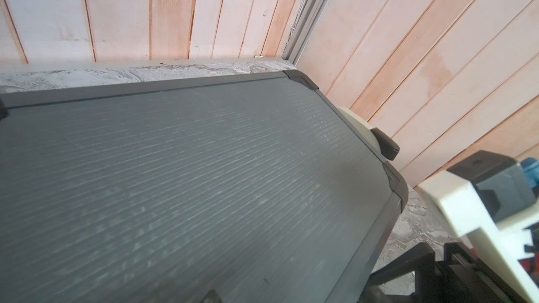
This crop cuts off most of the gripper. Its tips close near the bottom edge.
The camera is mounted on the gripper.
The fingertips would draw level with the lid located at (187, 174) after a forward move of 57 millimetres.
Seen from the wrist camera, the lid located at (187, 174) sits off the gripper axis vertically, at 25 millimetres up.
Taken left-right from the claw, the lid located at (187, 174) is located 64 millimetres to the left.
